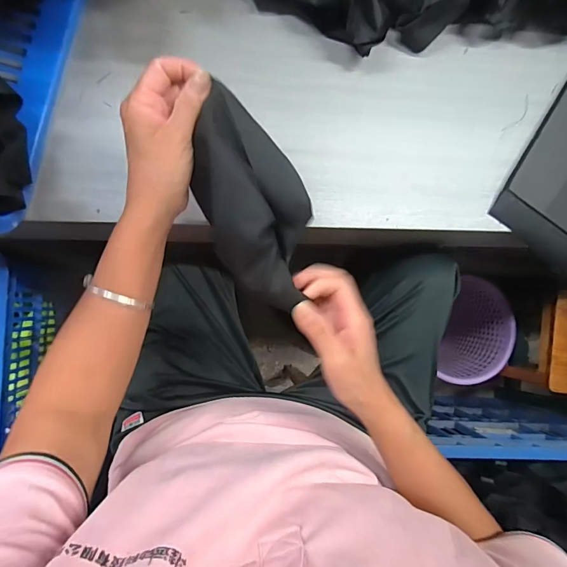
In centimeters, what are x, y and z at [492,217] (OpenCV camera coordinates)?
(26.7, -8.4, 48.0)

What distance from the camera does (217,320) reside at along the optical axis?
55.3cm

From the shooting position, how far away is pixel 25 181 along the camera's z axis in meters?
0.390

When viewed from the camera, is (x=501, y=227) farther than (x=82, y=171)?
Yes

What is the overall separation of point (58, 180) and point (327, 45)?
0.357m

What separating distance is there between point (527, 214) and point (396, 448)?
0.334m

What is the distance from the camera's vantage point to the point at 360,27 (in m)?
0.428

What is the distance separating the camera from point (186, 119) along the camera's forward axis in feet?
1.023

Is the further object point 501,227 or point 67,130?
point 501,227

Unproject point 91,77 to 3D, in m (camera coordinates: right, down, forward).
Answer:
(-0.216, -0.233, 0.424)

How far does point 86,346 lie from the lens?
0.327m

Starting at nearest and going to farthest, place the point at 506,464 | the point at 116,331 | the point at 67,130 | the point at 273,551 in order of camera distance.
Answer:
the point at 273,551 → the point at 116,331 → the point at 67,130 → the point at 506,464

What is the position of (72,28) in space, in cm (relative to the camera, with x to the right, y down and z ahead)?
(-23.3, -28.2, 41.5)

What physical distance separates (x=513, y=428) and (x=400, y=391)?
604 mm

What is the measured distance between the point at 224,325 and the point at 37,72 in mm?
375

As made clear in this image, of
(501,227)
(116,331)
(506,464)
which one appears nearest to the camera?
(116,331)

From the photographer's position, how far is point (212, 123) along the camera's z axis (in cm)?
30.7

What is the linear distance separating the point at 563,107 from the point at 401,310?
13.21 inches

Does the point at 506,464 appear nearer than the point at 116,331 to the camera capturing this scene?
No

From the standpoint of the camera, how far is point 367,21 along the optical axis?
0.424 metres

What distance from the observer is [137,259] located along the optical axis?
328mm

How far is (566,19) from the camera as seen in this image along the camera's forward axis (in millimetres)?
458

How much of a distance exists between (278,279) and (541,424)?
0.937 m
